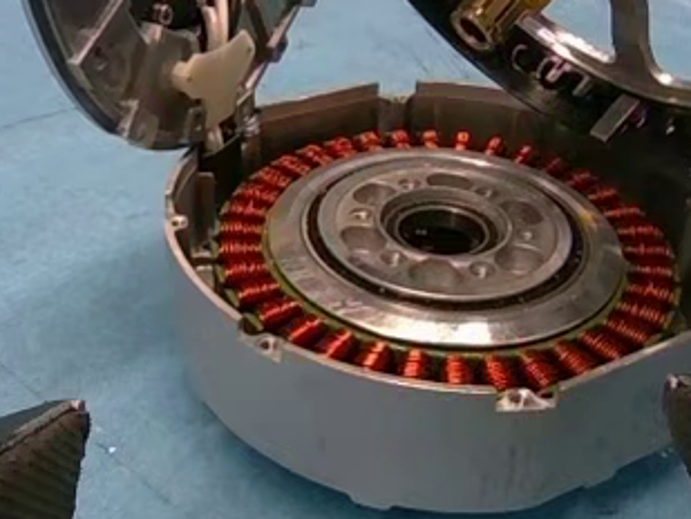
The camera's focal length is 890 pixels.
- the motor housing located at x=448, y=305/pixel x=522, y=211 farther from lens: pixel x=522, y=211
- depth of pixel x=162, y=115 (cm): 14
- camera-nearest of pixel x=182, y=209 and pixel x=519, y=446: pixel x=519, y=446
